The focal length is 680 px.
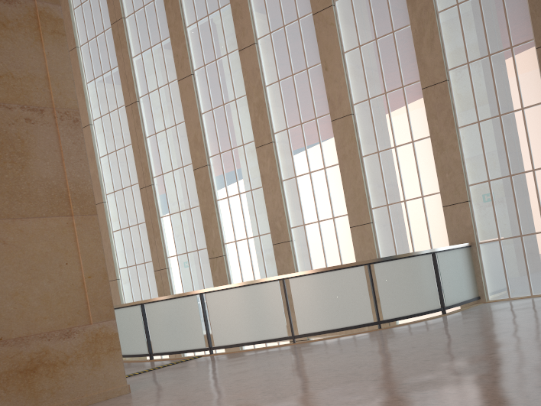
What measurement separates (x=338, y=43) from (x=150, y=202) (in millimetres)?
10506

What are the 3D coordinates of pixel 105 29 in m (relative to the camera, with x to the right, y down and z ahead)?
(-7.04, -7.35, 29.84)

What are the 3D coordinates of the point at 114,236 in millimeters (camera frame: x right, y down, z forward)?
(-6950, 1495, 29997)

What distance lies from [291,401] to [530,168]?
12251mm

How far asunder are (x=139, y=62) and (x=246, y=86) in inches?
243

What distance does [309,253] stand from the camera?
23210 mm

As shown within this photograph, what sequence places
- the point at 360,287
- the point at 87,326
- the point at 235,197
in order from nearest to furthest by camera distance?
1. the point at 87,326
2. the point at 360,287
3. the point at 235,197

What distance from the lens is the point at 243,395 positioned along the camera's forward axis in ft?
33.2

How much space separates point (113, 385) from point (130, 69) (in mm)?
18655

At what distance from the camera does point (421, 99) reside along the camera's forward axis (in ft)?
67.4

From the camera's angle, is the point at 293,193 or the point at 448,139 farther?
the point at 293,193

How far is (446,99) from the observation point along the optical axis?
65.3ft

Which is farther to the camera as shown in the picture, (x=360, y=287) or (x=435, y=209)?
(x=435, y=209)

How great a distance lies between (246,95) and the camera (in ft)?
81.0

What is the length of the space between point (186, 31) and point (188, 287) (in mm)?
9908

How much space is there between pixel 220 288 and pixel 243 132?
8.88 m

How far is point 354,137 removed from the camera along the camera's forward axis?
2187 cm

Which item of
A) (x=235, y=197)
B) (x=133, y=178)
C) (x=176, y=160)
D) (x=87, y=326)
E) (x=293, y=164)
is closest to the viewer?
(x=87, y=326)

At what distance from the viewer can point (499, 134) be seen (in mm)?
19071

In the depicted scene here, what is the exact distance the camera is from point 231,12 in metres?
25.0

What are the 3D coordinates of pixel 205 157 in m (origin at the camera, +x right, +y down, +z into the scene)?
(-2.46, -1.69, 26.05)

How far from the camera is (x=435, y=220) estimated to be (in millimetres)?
20284

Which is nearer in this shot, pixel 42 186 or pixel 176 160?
pixel 42 186
